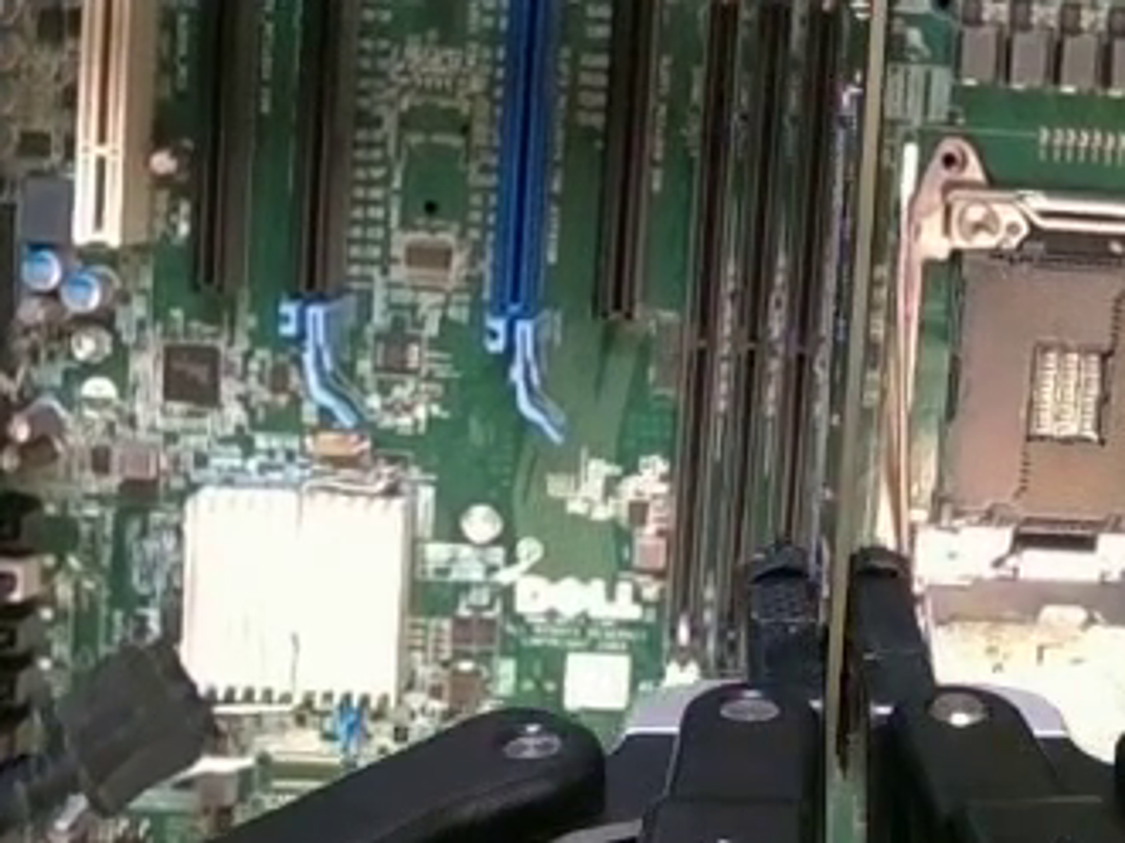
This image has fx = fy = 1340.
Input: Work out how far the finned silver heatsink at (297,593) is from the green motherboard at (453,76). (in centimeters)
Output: About 10.9 centimeters, straight-line.
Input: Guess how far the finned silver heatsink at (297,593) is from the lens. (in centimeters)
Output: I'd estimate 27.0 centimeters.
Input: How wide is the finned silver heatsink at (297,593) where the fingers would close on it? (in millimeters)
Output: Roughly 44 millimeters.
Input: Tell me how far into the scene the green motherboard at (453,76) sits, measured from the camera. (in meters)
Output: Roughly 0.274 meters.
